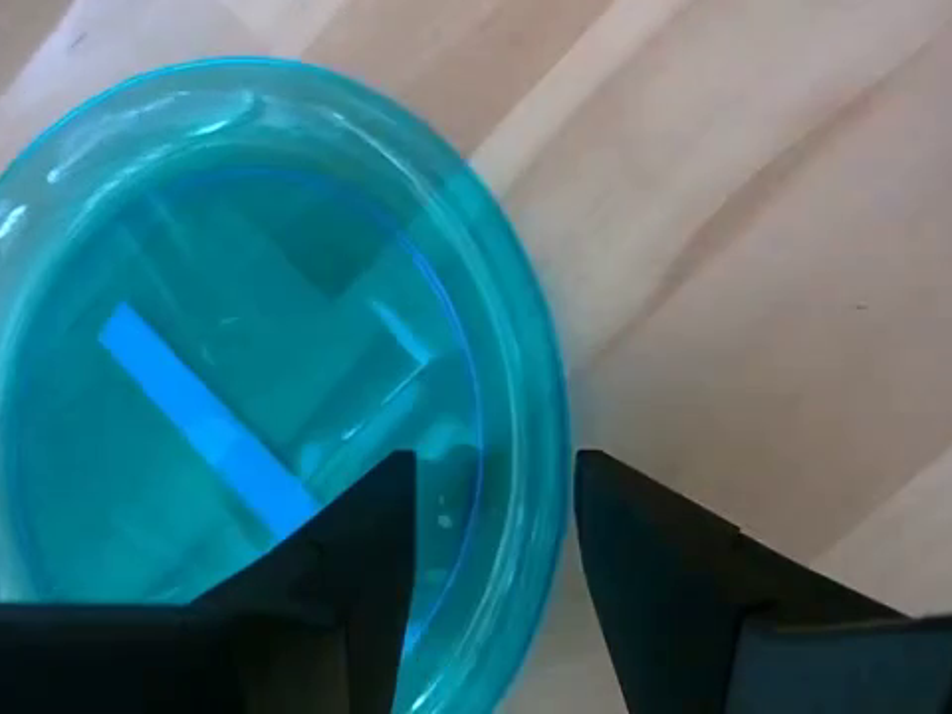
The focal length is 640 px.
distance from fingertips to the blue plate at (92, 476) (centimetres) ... 9.6
